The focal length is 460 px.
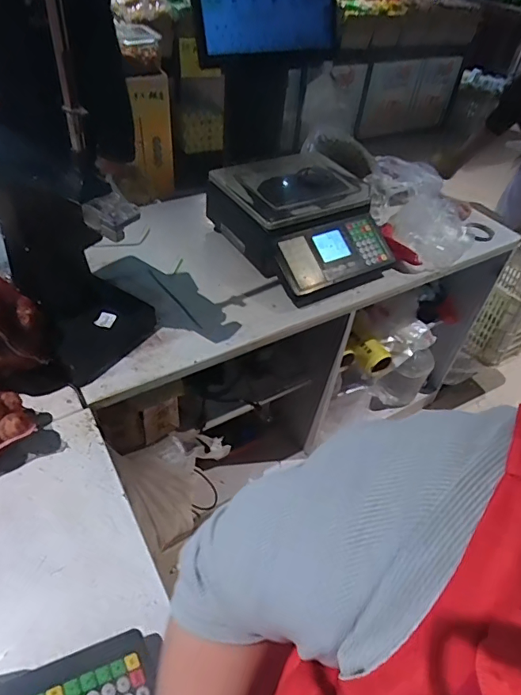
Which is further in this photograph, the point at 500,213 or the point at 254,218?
the point at 500,213

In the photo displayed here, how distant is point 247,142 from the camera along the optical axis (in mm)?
1293

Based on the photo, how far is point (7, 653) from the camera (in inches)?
21.63

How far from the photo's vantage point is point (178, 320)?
0.982 metres

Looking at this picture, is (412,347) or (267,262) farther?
(412,347)

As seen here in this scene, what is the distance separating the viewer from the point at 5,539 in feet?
2.074

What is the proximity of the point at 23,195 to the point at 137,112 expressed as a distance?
2120mm

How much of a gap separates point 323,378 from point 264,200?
546 millimetres

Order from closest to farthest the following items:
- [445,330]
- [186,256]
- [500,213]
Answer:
[186,256], [445,330], [500,213]

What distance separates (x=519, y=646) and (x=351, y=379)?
1.382 meters

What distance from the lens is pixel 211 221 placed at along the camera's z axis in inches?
48.45

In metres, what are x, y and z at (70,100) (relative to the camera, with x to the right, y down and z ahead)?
(-0.233, -0.303, 0.558)

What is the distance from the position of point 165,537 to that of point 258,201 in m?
0.820

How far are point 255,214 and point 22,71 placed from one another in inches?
30.48

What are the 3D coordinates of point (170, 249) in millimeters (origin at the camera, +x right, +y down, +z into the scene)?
(-226, -246, 1148)

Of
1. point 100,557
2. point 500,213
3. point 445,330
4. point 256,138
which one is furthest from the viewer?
point 500,213

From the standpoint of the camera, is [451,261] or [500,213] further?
[500,213]

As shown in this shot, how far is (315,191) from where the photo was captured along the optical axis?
1082 mm

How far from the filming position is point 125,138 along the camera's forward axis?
1.392 meters

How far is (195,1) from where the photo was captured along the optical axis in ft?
3.154

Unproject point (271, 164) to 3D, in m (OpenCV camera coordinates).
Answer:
(0.030, -0.485, 1.207)

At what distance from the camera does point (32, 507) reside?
2.202ft

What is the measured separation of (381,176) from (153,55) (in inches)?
68.90
